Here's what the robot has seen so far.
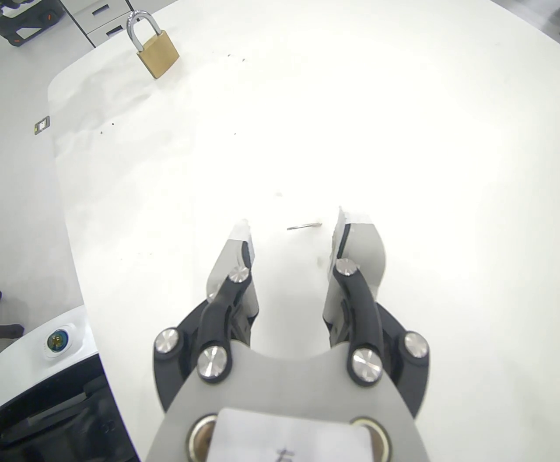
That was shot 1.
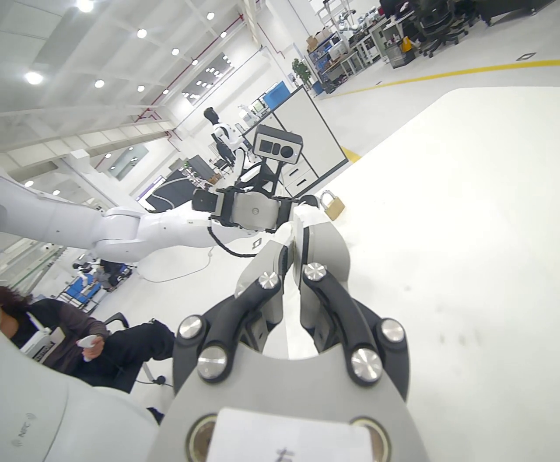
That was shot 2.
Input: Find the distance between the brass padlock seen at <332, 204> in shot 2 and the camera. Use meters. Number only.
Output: 0.448
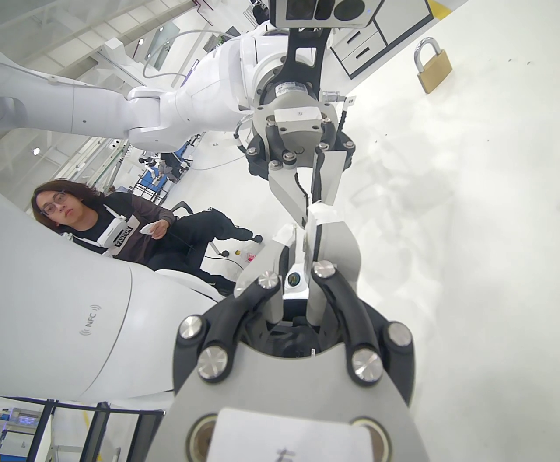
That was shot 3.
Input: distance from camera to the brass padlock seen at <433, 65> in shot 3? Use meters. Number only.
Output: 0.261
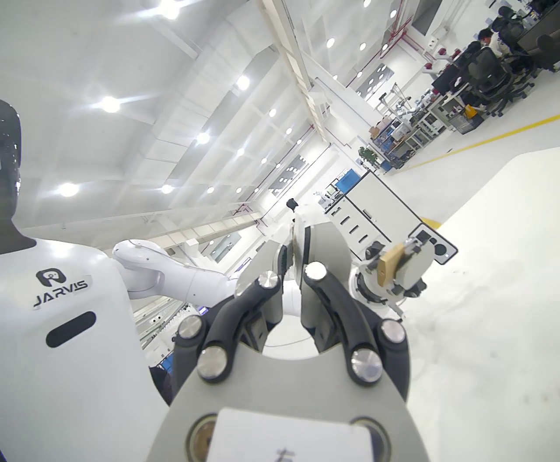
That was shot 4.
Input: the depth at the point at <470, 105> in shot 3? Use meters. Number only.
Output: 0.225
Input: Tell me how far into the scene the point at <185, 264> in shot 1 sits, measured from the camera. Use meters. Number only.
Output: 0.168
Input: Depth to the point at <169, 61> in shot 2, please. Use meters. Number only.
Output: 5.004
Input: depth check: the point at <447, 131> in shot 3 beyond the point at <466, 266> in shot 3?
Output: yes
